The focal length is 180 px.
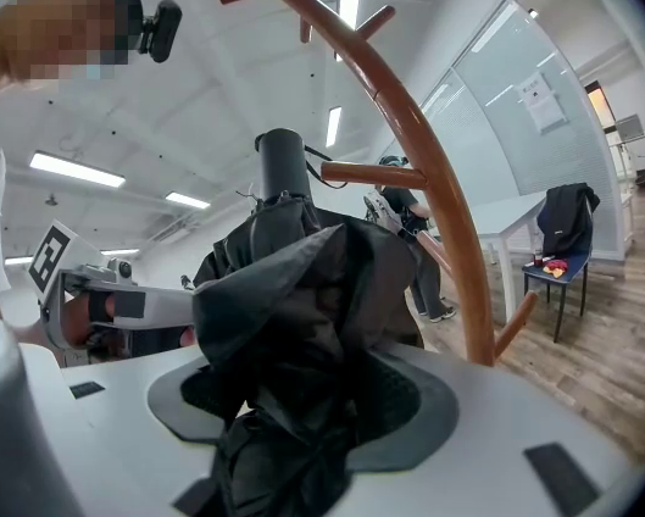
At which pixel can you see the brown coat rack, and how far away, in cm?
(431, 192), 14.5 cm

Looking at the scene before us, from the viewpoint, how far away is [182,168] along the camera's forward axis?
316.8cm

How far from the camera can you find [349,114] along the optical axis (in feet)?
12.390

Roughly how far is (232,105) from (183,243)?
4.407 m

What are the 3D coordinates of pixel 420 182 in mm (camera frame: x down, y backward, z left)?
(-64, -144, -85)

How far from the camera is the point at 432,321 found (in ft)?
5.531

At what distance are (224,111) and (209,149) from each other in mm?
992

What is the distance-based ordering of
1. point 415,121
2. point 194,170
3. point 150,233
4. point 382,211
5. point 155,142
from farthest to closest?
point 150,233 → point 194,170 → point 155,142 → point 382,211 → point 415,121

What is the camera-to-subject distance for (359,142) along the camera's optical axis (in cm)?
440.0

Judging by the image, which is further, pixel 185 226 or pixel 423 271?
pixel 185 226

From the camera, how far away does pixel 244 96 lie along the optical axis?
2.407 metres

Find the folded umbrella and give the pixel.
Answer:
(293, 285)

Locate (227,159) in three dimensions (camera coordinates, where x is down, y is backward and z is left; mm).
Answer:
(-2396, -3711, 2256)

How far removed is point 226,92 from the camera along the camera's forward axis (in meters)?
2.137

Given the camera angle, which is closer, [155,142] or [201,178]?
[155,142]

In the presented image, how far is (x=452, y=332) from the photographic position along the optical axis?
142.8 cm

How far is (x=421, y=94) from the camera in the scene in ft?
6.902

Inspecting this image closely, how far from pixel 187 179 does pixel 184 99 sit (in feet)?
7.084

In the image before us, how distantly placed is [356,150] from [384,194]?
370.3 centimetres
